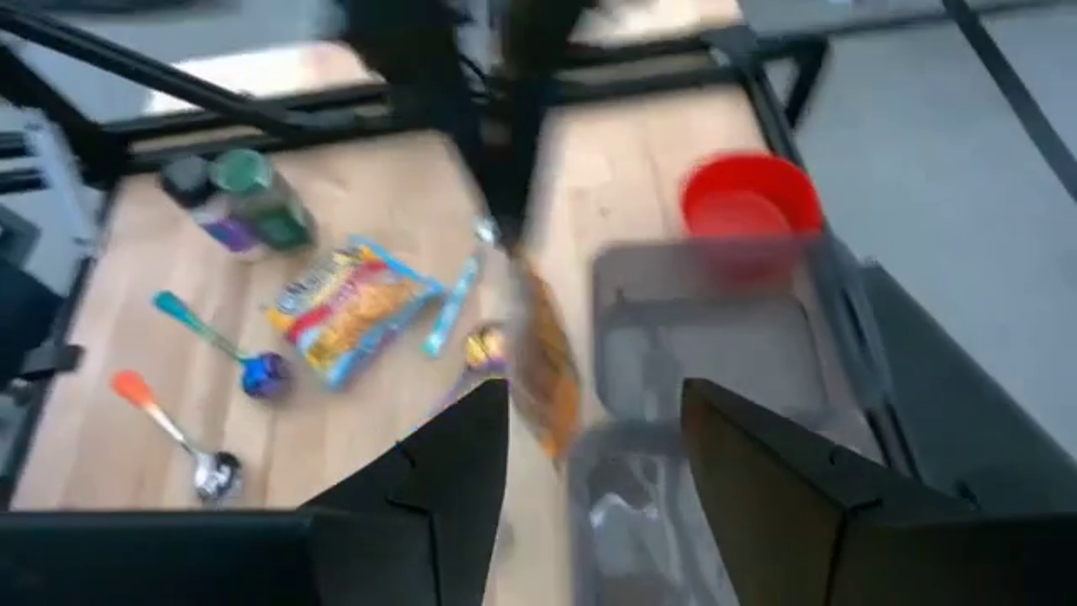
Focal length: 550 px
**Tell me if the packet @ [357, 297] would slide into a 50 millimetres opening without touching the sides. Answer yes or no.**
No

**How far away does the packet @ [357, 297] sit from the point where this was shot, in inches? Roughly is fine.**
Roughly 18 inches

